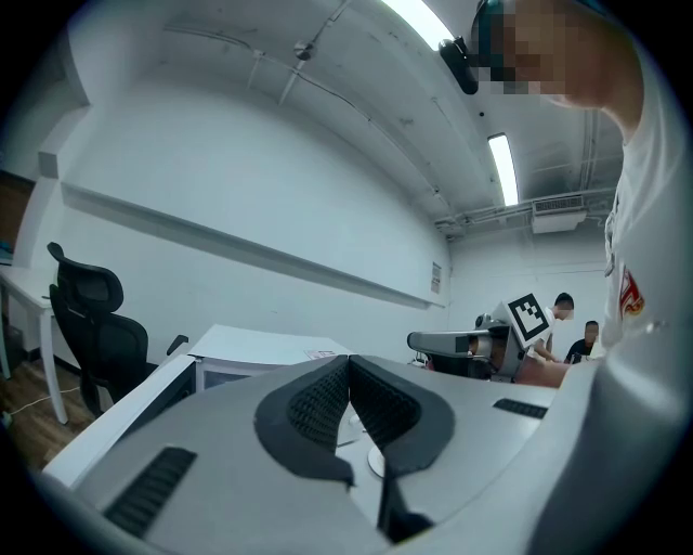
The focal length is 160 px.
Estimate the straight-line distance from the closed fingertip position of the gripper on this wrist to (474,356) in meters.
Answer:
0.165

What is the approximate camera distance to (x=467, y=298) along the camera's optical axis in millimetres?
2811

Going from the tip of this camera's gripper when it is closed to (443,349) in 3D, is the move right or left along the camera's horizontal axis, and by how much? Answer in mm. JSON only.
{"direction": "right", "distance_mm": 115}

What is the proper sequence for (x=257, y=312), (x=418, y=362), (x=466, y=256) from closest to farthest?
(x=257, y=312) → (x=418, y=362) → (x=466, y=256)

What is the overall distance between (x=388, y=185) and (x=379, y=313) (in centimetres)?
178.9

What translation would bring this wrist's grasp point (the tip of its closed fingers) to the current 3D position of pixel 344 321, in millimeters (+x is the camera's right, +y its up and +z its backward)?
(-30, -442, -1650)

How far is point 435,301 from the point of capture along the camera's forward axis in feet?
9.160

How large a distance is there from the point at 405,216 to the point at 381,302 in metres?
1.350

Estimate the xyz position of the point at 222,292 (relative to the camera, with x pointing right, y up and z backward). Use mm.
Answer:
(-960, -120, -1082)

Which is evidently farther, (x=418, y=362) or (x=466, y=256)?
(x=466, y=256)

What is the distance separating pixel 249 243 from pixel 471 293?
3.647m

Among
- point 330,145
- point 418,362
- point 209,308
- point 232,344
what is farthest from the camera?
point 418,362

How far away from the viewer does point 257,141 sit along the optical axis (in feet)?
3.596

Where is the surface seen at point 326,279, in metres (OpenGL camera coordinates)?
(-0.208, -0.026, -1.650)

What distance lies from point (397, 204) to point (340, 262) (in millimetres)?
1388

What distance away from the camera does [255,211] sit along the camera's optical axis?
44.20 inches

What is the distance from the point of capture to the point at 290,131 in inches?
50.36

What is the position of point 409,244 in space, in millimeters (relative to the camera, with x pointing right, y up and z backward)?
(942, 482, -2329)

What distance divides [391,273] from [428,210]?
1.608m

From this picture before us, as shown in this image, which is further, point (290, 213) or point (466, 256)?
point (466, 256)

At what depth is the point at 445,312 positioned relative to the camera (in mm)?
3108

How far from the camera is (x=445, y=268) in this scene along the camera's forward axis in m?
3.121

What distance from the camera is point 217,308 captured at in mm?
1051

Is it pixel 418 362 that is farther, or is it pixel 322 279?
pixel 418 362

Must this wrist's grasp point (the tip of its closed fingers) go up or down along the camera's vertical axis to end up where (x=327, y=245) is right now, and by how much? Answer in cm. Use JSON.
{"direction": "up", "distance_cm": 34.3}

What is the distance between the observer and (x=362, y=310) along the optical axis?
191.1 cm

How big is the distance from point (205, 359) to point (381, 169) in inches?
102.19
